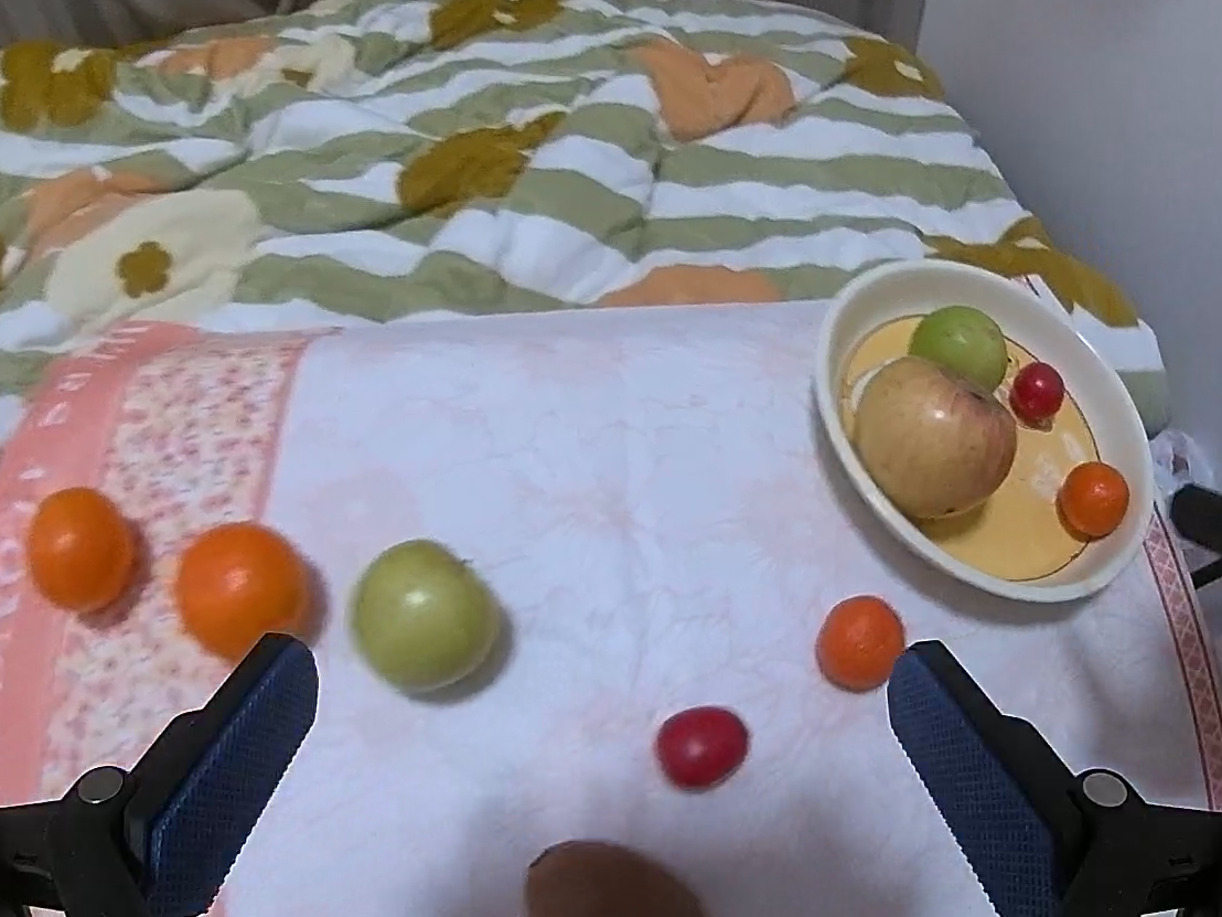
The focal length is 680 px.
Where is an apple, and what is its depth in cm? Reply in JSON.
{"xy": [424, 617], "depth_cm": 21.6}
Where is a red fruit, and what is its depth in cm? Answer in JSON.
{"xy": [699, 746], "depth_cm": 21.8}
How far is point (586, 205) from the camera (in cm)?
61.6
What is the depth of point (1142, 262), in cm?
66.6
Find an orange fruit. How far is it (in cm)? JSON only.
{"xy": [81, 546], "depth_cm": 22.6}
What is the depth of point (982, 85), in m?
0.933
